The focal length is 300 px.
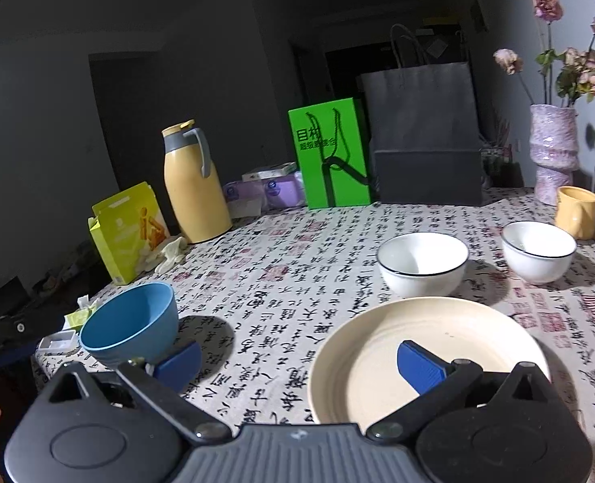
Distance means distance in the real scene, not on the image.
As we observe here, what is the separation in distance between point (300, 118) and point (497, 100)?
2.125 m

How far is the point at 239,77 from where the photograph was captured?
2.718m

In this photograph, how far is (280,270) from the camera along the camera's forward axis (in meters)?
0.512

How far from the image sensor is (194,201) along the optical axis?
0.731 m

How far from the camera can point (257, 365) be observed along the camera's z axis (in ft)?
1.026

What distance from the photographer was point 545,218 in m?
0.475

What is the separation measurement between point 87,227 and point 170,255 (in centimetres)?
231.9

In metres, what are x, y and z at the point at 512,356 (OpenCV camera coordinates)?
(0.192, 0.097, 0.202)

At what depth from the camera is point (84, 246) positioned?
2.071 m

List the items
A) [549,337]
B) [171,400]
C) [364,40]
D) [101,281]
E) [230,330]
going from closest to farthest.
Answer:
[171,400]
[549,337]
[230,330]
[101,281]
[364,40]

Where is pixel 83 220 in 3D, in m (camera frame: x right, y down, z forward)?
(-1.967, -0.250, 2.255)

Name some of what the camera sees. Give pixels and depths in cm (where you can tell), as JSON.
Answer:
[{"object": "black bag", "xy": [425, 138], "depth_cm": 61.0}, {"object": "cream plate", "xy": [368, 361], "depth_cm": 25.8}, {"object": "blue bowl", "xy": [132, 323], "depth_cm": 40.0}, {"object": "yellow mug", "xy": [576, 210]}]

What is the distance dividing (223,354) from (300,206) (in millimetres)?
574

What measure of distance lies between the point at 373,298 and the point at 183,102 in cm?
336.9

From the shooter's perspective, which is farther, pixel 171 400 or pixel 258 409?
pixel 258 409

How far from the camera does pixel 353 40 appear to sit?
149.79 inches

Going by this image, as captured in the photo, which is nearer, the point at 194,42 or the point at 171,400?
the point at 171,400

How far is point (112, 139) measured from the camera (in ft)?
8.459
